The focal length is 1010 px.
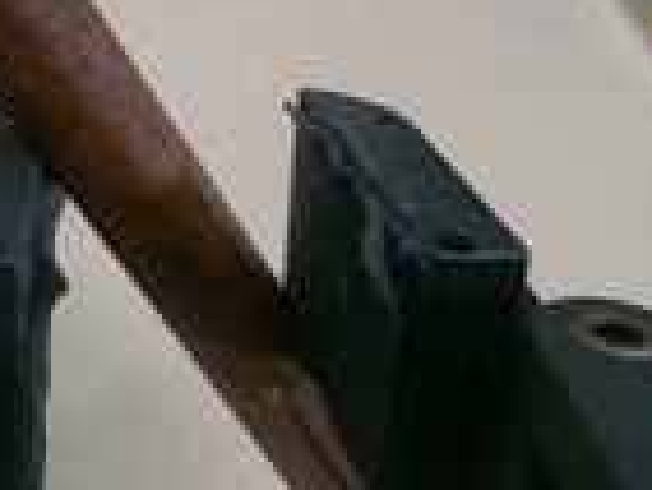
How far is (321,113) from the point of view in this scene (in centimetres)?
10.2

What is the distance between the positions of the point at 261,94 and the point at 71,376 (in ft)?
0.263

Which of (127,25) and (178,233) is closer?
(178,233)

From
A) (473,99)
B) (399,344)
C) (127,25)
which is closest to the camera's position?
(399,344)

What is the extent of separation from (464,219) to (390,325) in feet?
0.034

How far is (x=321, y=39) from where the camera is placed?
0.735ft

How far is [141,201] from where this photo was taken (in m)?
0.092

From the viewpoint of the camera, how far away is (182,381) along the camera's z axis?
0.510ft

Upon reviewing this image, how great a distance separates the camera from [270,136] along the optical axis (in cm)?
19.6

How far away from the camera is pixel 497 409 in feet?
0.282

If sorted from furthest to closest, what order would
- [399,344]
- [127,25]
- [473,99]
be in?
1. [473,99]
2. [127,25]
3. [399,344]

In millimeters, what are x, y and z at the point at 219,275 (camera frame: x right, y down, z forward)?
(-10, 3, 98)

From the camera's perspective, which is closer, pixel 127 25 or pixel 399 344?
pixel 399 344

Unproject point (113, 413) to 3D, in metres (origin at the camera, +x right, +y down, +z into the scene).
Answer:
(-0.030, 0.024, 0.143)

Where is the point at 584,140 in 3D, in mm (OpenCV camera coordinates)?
(68, -29, 299)

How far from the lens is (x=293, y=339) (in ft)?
0.344

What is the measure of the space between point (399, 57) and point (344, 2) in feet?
0.063

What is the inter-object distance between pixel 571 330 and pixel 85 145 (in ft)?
0.137

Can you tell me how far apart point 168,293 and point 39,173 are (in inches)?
0.69

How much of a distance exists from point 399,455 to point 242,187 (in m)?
0.103

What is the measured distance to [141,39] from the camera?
0.589 feet

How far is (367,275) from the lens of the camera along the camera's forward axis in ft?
0.284
